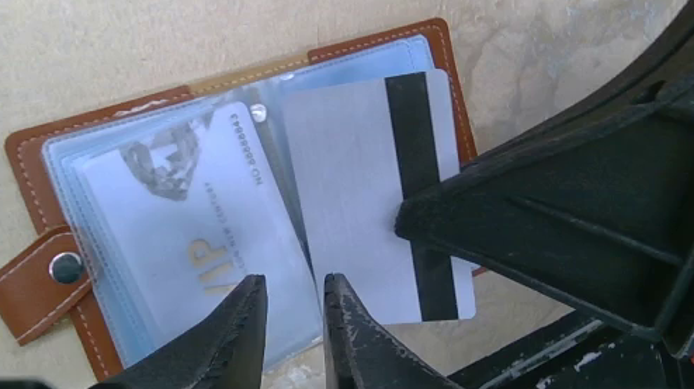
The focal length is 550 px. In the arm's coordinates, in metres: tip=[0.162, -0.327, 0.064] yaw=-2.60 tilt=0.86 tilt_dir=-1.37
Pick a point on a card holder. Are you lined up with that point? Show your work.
Card holder: pixel (259, 84)
Where the gripper would land if it went straight down: (254, 262)
Error right in the image ~ 0.003 m
Error up in the image ~ 0.061 m
Image right, in the arm's axes = (cos(yaw), sin(yaw)) = (cos(-2.60), sin(-2.60)) = (-0.857, -0.516)
Image up, in the arm's axes = (-sin(yaw), cos(yaw)) = (0.516, -0.857)
Move = error right * image right + error up * image up = 0.003 * (-0.857, -0.516) + 0.061 * (0.516, -0.857) = (0.029, -0.054) m
Goal = tip + move = (0.162, -0.327) + (0.029, -0.054) = (0.191, -0.381) m
Length of the move = sqrt(0.029**2 + (-0.054)**2) = 0.061 m
Lined up (within 0.02 m)? 0.061 >= 0.02, so no
